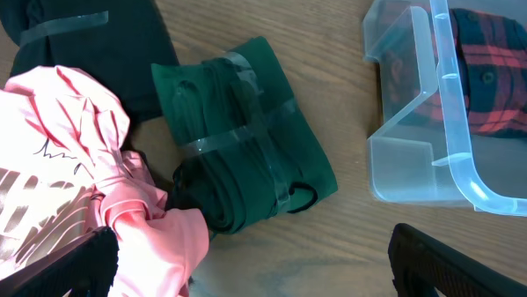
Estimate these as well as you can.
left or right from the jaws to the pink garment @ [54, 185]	left
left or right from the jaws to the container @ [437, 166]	right
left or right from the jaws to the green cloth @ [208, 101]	left
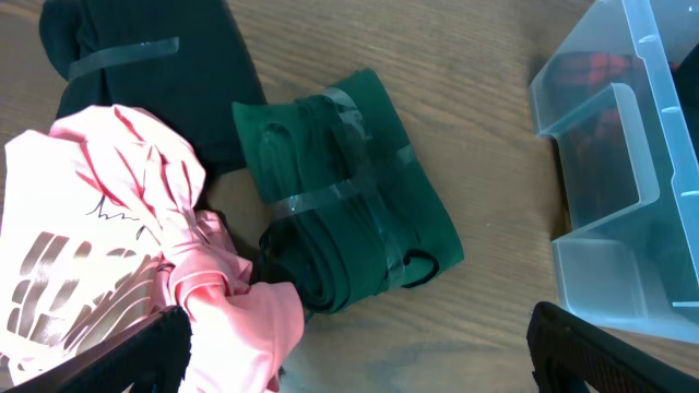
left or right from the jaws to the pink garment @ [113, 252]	left
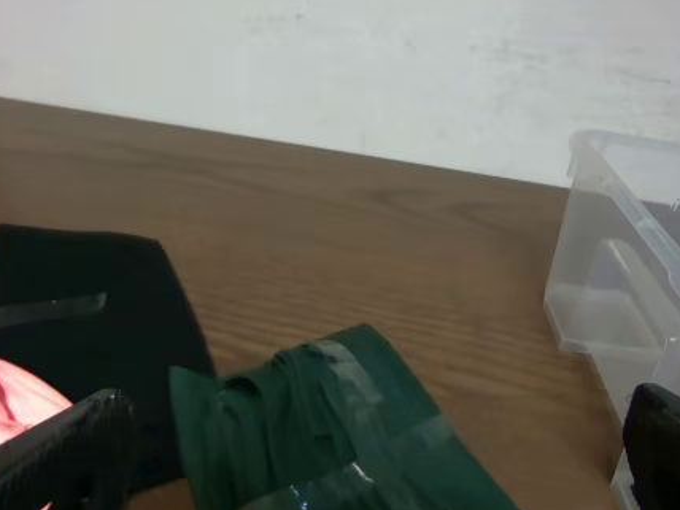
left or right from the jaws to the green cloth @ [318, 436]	left
